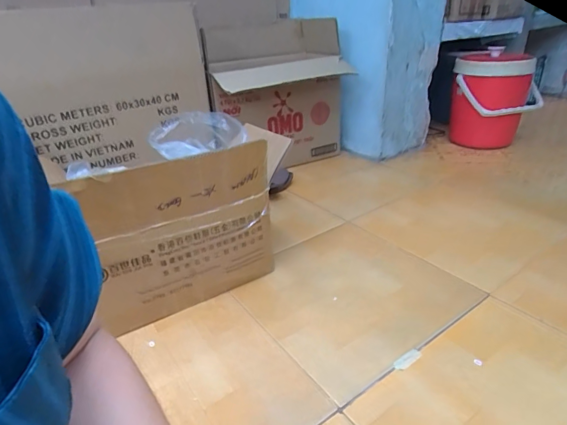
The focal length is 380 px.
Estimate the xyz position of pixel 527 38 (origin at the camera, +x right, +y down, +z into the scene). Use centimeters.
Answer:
(102.6, -73.3, 159.1)

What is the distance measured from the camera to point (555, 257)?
839 millimetres

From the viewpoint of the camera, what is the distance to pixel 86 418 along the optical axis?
254 mm

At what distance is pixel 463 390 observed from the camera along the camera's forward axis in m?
0.569

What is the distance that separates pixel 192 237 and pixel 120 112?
1.723 feet

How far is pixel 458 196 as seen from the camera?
3.576 ft

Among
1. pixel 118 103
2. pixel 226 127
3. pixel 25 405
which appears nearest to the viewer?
pixel 25 405

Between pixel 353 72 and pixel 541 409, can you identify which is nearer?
pixel 541 409

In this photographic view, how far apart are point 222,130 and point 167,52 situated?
17.67 inches

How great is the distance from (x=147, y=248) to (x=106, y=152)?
490mm

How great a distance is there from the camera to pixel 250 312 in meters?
0.739

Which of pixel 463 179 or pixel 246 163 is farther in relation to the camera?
pixel 463 179

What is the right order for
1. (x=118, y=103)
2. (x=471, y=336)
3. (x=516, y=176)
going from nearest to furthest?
(x=471, y=336) < (x=118, y=103) < (x=516, y=176)

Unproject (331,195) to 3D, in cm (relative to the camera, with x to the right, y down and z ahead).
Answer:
(14.8, -5.3, 115.8)

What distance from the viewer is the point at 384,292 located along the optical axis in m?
0.761

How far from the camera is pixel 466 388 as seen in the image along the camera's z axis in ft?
1.873

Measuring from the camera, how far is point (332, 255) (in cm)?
90.2

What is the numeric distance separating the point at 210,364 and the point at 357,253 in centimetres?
43.0

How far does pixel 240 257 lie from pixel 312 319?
18.9cm

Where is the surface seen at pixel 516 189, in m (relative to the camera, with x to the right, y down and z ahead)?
(0.669, -0.066, 1.087)

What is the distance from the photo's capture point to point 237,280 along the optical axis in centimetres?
79.8

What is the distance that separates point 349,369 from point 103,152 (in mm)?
838

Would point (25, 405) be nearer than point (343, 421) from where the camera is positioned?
Yes
